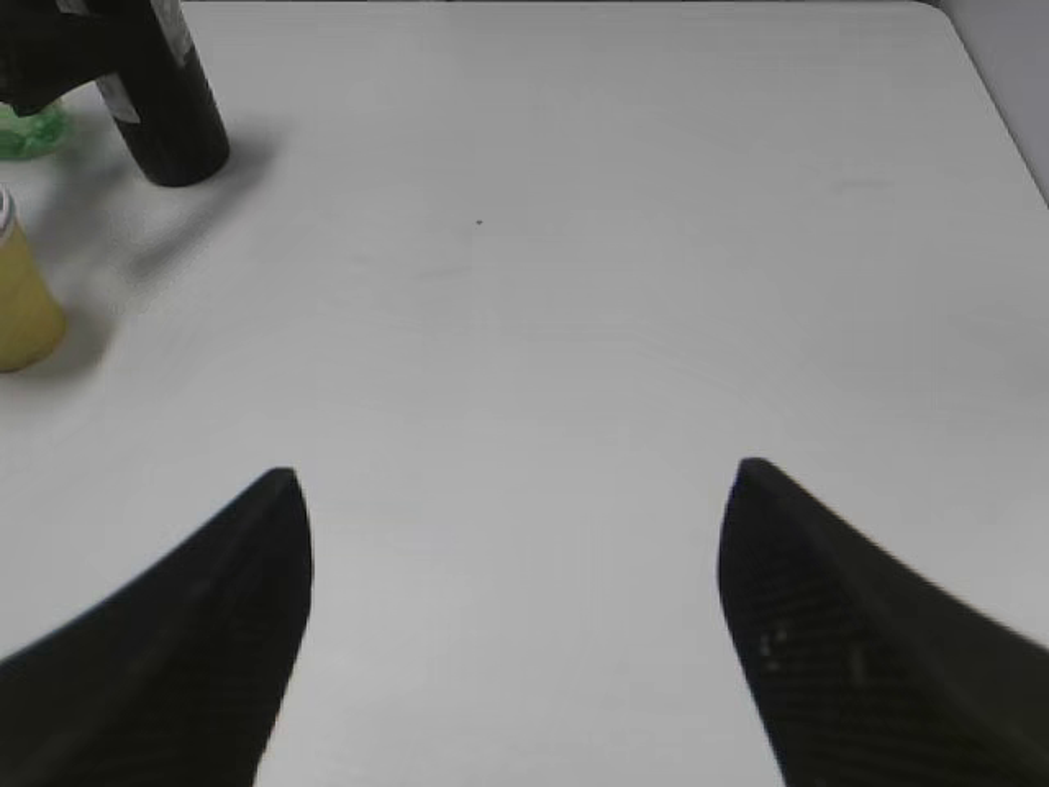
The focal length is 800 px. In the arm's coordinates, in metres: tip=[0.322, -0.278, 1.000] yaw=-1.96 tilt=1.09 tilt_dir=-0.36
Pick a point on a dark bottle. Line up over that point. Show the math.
Dark bottle: at (133, 45)
Going straight down, the gripper lands: below the picture
Error right in the picture ~ -0.212 m
Error up in the picture ~ 0.361 m
Picture right, in the arm's axes = (cos(yaw), sin(yaw)) = (cos(-1.96), sin(-1.96)) = (-0.379, -0.925)
Picture up, in the arm's axes = (-sin(yaw), cos(yaw)) = (0.925, -0.379)
Move = error right * picture right + error up * picture up = -0.212 * (-0.379, -0.925) + 0.361 * (0.925, -0.379) = (0.414, 0.059) m
New position = tip + move = (0.322, -0.278) + (0.414, 0.059) = (0.736, -0.219) m
Length of the move = sqrt(0.414**2 + 0.059**2) = 0.418 m
Lined up to begin with (within 0.02 m)? 0.418 >= 0.02, so no
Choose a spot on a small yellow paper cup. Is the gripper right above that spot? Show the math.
Small yellow paper cup: at (30, 315)
Going straight down, the gripper lands: below the picture
Error right in the picture ~ -0.255 m
Error up in the picture ~ 0.223 m
Picture right, in the arm's axes = (cos(yaw), sin(yaw)) = (cos(-1.96), sin(-1.96)) = (-0.379, -0.925)
Picture up, in the arm's axes = (-sin(yaw), cos(yaw)) = (0.925, -0.379)
Move = error right * picture right + error up * picture up = -0.255 * (-0.379, -0.925) + 0.223 * (0.925, -0.379) = (0.303, 0.151) m
New position = tip + move = (0.322, -0.278) + (0.303, 0.151) = (0.625, -0.127) m
Length of the move = sqrt(0.303**2 + 0.151**2) = 0.339 m
Lined up (within 0.02 m)? 0.339 >= 0.02, so no
